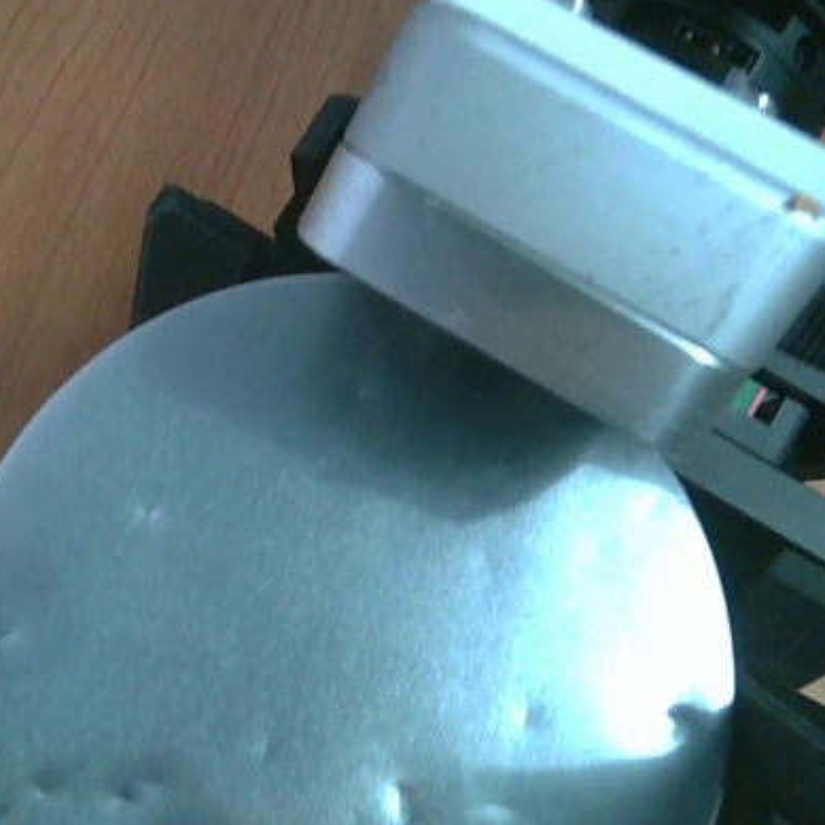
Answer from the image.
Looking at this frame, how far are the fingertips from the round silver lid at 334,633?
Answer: 18 millimeters
